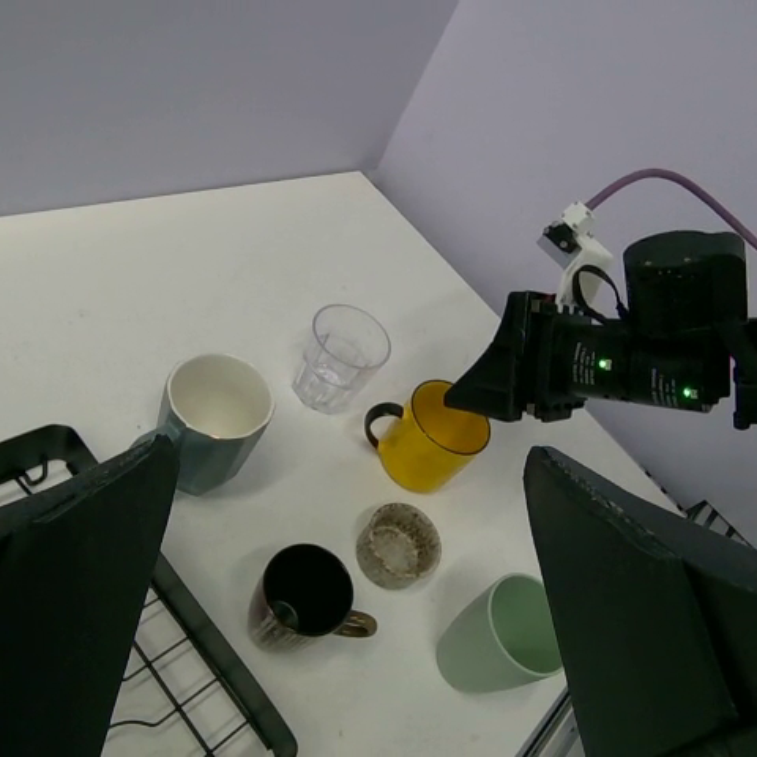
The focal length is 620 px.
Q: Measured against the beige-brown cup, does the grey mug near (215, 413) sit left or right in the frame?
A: left
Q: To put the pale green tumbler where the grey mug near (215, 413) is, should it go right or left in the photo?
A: left
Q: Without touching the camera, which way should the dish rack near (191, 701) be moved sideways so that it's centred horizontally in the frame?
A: right
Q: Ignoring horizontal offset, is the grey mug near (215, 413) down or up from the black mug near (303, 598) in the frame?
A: up
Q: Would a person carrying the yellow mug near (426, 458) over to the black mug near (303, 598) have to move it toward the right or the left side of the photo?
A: left
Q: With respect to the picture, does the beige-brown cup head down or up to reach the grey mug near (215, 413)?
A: up
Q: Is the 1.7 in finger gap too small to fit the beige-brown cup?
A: yep
